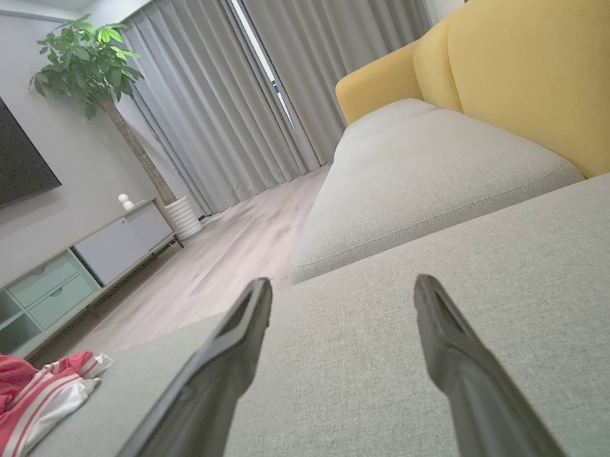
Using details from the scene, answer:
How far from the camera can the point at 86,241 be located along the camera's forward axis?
2354mm

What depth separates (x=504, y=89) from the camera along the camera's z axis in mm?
860

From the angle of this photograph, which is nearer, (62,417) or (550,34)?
(62,417)

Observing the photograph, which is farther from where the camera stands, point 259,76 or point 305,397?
point 259,76

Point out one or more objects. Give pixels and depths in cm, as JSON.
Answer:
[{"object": "TV cabinet", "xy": [43, 289], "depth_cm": 203.0}]

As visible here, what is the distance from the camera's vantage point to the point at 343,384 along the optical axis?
0.26 metres

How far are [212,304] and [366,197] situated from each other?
1165 mm

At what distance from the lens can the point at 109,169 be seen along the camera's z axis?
3.28 m

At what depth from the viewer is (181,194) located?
4037mm

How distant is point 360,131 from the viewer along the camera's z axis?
6.471 ft

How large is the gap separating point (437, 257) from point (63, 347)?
2509mm

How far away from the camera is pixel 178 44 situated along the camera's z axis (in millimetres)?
3632

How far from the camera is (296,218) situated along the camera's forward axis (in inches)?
91.67

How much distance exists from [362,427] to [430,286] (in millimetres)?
175

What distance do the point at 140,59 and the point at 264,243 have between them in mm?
2725

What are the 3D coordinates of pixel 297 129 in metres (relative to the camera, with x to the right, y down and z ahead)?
(-0.074, -1.008, 3.729)

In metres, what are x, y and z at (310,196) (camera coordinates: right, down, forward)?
(0.041, -0.240, 2.730)

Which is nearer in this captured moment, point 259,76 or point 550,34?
point 550,34
